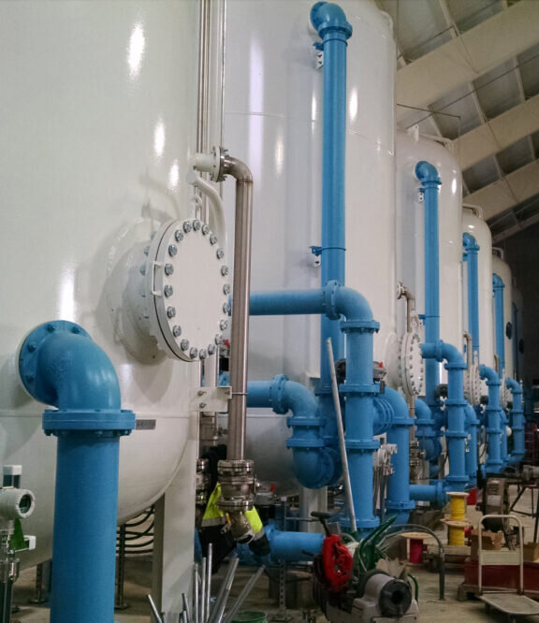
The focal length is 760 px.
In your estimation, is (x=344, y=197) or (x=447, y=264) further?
(x=447, y=264)

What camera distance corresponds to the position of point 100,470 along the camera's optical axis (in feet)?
5.73

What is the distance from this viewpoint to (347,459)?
446 cm

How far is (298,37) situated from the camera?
17.2 feet

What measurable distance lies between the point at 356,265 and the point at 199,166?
8.99 ft

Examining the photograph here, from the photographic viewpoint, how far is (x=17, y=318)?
1.95 m

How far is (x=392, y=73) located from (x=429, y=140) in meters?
3.31

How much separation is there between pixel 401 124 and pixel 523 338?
10.2 m

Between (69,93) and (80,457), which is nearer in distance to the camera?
(80,457)

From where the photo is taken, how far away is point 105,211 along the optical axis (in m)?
2.25

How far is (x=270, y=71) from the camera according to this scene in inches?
205

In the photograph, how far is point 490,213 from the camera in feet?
49.9

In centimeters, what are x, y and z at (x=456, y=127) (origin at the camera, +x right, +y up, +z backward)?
(298, 293, -1217)

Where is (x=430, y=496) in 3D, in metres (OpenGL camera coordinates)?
(1.53, -1.75, -7.22)

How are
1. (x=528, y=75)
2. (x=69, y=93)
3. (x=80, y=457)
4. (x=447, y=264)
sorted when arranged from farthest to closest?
(x=528, y=75) → (x=447, y=264) → (x=69, y=93) → (x=80, y=457)

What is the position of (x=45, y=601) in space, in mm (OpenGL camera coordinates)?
(-1417, -1832, -4824)

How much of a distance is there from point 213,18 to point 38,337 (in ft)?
5.63

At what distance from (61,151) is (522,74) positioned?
10812 millimetres

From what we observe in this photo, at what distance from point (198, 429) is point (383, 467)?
259 cm

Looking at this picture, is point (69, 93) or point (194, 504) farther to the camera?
point (194, 504)

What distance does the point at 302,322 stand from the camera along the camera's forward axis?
200 inches

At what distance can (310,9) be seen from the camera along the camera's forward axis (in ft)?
17.4

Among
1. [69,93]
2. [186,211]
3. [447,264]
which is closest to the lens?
[69,93]
